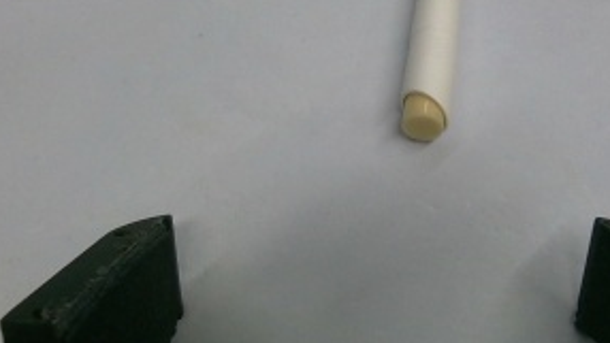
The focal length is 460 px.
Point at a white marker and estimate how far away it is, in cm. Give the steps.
Position in the image: (431, 41)
Endpoints: (410, 42), (454, 48)
Apparent span = sqrt((454 - 410)^2 + (48 - 42)^2) = 44 px
Physical span ≈ 1.2 cm
Distance from the camera = focal length * physical span / apparent span = 460 * 1.2 / 44 = 12.5 cm
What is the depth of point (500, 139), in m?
0.123
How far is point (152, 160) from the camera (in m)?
0.119
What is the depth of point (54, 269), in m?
0.106
